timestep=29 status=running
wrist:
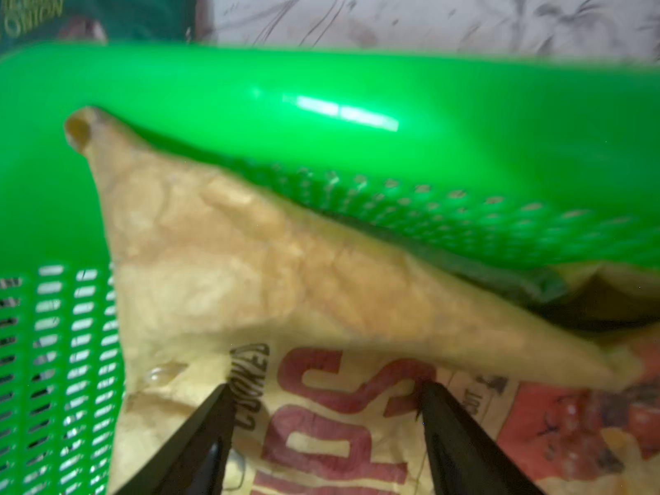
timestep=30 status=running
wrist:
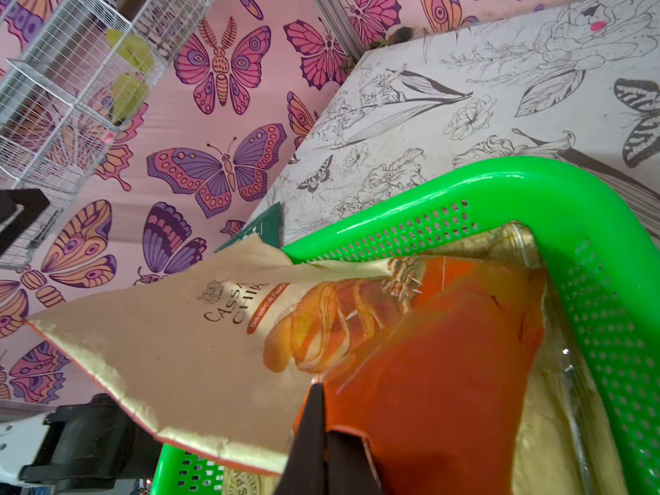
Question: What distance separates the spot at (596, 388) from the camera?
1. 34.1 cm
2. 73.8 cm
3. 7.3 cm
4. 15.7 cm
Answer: 4. 15.7 cm

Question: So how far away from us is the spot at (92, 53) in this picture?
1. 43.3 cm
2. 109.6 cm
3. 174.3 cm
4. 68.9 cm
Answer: 1. 43.3 cm

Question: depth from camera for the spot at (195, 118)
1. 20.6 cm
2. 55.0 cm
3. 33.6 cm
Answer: 2. 55.0 cm

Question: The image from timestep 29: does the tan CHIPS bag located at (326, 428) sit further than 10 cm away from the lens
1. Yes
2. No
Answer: 2. No

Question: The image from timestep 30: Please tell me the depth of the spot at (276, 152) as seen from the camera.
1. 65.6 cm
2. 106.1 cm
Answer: 1. 65.6 cm

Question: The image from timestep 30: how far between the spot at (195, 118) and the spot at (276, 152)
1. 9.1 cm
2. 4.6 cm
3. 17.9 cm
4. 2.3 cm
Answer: 3. 17.9 cm

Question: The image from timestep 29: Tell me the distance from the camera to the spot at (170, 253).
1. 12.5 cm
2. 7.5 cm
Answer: 2. 7.5 cm

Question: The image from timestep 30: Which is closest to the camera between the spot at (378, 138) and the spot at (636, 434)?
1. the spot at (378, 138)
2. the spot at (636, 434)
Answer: 2. the spot at (636, 434)

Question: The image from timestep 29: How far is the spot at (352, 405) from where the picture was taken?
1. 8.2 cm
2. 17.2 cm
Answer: 1. 8.2 cm

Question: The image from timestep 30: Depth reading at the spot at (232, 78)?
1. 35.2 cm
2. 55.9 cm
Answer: 2. 55.9 cm

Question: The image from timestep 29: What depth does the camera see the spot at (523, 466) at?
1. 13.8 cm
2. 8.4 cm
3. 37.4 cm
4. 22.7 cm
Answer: 2. 8.4 cm

